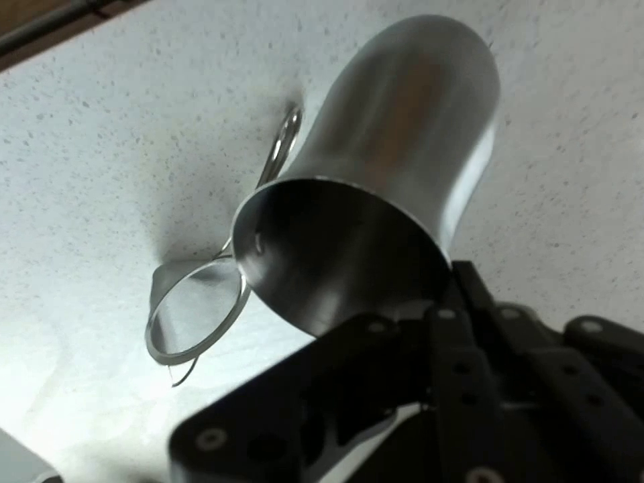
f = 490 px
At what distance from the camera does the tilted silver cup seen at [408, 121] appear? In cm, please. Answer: 15.3 centimetres
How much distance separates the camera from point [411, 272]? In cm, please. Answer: 19.5 centimetres
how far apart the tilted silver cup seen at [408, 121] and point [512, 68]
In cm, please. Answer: 18.6 centimetres
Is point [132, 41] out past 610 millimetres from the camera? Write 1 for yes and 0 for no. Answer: 0
